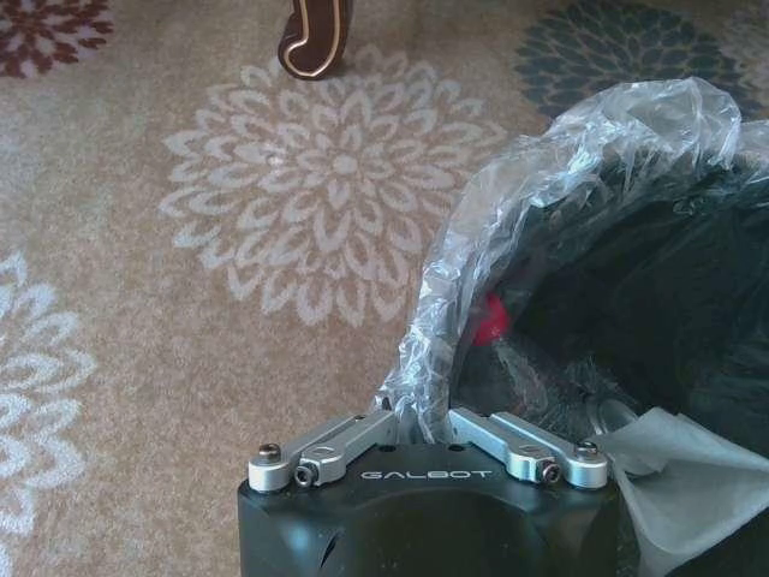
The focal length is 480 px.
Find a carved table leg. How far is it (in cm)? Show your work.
Location: (315, 36)
Edges: (283, 32), (345, 43)
Apparent span = sqrt((345 - 283)^2 + (43 - 32)^2) = 63 px
Real span ≈ 8.7 cm
Depth = focal length * real span / apparent span = 480 * 8.7 / 63 = 66.3 cm
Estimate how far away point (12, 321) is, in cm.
50.3
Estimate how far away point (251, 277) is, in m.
0.55
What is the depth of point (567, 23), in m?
0.77
